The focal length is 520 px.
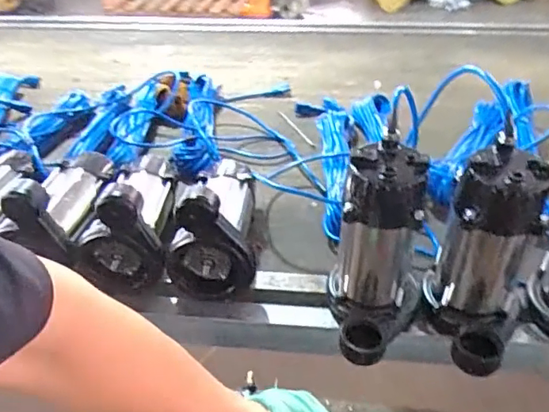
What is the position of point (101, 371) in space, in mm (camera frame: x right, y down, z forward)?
(-125, 119, 372)

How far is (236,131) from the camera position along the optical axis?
3.721 ft

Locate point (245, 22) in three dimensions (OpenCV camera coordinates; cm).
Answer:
(-9.7, -60.5, 172.7)

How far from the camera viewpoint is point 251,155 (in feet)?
3.432

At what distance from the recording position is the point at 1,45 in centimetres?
170.6

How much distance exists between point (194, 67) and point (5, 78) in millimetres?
494

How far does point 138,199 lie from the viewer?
0.707 metres

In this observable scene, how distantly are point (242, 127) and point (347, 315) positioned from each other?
0.576 metres

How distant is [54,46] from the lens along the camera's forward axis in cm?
155.5

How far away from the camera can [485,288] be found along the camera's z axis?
2.217 feet

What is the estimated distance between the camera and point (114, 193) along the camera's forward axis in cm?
66.4

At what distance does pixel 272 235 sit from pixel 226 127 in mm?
369

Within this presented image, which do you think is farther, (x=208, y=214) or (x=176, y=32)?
(x=176, y=32)

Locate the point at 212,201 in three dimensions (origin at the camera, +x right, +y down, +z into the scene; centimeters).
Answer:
(-8.0, -0.6, 67.6)

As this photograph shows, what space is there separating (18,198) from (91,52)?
90.5cm

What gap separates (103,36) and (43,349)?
1.544m

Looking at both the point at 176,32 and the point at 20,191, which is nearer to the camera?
the point at 20,191

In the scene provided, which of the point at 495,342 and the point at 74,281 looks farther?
the point at 495,342

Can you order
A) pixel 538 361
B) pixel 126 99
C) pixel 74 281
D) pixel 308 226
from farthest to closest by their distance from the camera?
pixel 126 99 > pixel 308 226 > pixel 538 361 > pixel 74 281

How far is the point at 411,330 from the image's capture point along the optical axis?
0.695 metres

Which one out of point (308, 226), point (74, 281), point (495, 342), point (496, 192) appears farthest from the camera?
point (308, 226)

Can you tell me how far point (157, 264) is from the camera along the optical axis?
28.88 inches

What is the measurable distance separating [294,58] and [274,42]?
9.9 cm
